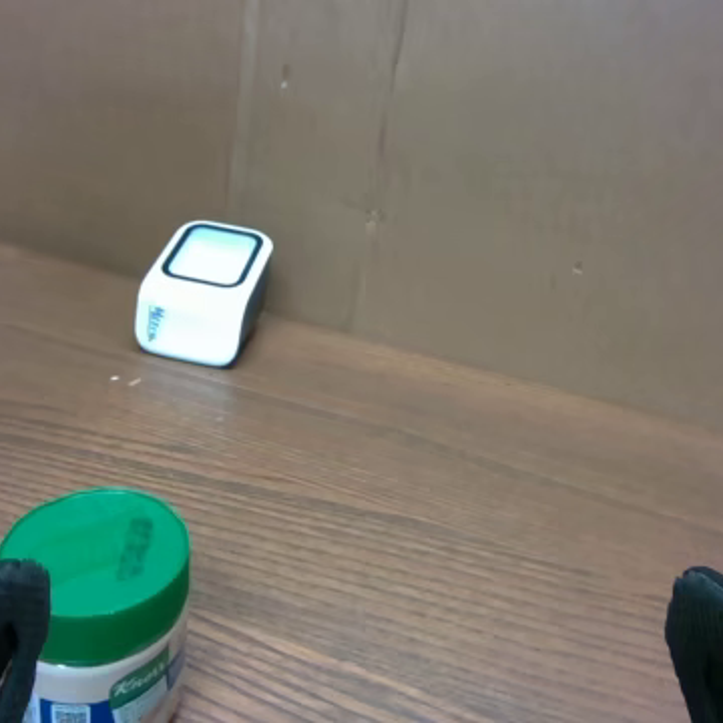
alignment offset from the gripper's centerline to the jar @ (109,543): Left by 92 millimetres, down by 88 millimetres.
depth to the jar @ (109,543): 237 millimetres.
